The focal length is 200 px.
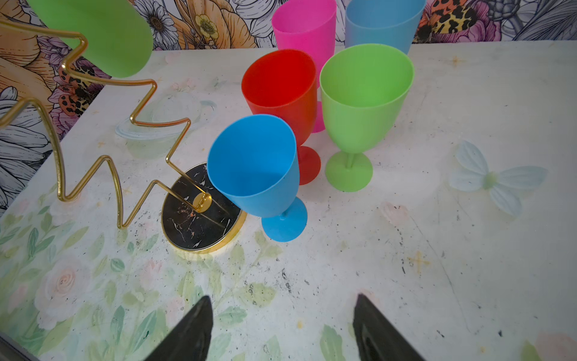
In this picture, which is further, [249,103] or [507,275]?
[507,275]

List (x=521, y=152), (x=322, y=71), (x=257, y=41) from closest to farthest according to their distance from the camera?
(x=322, y=71) → (x=521, y=152) → (x=257, y=41)

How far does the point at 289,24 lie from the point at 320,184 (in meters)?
0.224

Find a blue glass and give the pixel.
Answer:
(252, 168)

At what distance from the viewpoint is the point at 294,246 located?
30.5 centimetres

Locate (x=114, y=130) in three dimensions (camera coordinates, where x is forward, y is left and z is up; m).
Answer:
(0.516, 0.429, 0.146)

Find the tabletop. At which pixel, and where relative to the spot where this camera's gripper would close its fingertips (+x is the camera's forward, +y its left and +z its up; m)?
(406, 250), offset (0.179, -0.168, -0.024)

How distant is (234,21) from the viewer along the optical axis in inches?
20.38

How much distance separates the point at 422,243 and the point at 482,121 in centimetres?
22.1

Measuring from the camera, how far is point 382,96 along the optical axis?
0.239m

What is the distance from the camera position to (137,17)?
0.235 metres

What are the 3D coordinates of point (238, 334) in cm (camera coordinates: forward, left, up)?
(27.3, 5.9, -18.2)

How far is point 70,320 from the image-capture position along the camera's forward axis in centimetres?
33.2

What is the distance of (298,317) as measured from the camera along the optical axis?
0.876 ft

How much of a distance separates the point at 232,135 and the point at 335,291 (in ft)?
0.742

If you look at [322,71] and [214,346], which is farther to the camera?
[214,346]

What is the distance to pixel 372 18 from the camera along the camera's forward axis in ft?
0.865

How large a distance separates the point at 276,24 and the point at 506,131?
1.227 ft

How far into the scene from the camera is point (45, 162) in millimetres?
524
